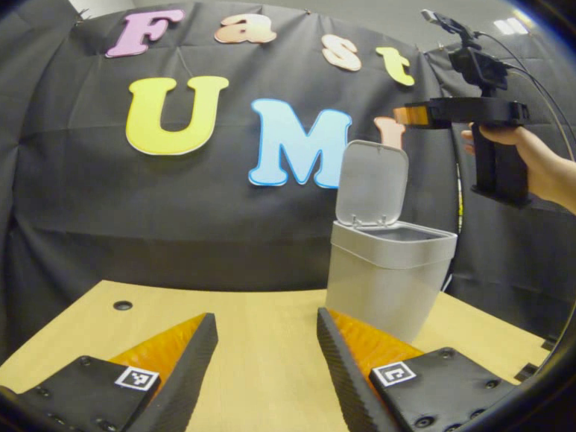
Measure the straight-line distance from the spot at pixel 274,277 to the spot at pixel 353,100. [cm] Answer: Approximately 85.5 centimetres
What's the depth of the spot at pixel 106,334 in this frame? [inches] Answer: Approximately 14.3 inches
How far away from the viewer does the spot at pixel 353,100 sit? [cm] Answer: Approximately 86.7 centimetres
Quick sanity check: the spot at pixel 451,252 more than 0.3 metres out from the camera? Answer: Yes
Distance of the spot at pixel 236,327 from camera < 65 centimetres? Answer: Yes
